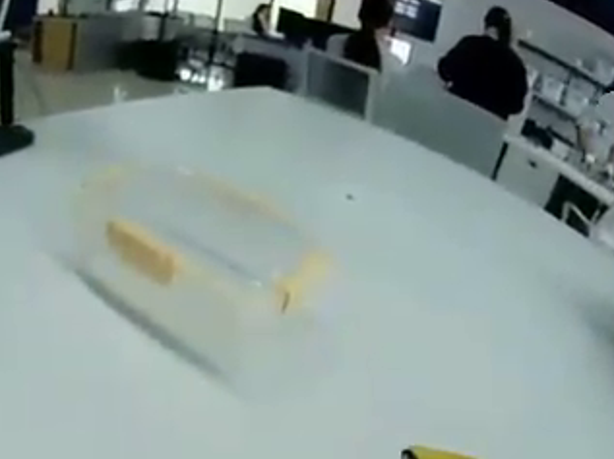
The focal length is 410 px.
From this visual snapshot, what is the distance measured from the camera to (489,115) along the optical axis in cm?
126.6

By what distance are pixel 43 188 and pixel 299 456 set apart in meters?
0.376

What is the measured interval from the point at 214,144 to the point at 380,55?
4.974 ft

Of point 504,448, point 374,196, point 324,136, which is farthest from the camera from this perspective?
point 324,136

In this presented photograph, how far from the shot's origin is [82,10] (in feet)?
14.529

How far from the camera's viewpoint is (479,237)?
61.8 cm

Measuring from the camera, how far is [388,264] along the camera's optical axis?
0.445 meters

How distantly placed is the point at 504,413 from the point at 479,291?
185mm

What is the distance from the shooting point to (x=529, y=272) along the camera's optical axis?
574 millimetres

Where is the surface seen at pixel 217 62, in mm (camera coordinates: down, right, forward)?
(-2042, -978, 4633)

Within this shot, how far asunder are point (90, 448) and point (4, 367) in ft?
0.264

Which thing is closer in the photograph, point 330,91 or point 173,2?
point 330,91

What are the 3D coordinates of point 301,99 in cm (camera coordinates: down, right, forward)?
(-38.3, -0.3, 118.4)

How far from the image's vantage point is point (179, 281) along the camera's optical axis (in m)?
0.239

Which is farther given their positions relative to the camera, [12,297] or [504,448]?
[504,448]

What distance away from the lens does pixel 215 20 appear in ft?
15.510

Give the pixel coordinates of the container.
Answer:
(192,250)

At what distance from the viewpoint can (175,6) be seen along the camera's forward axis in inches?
184.56
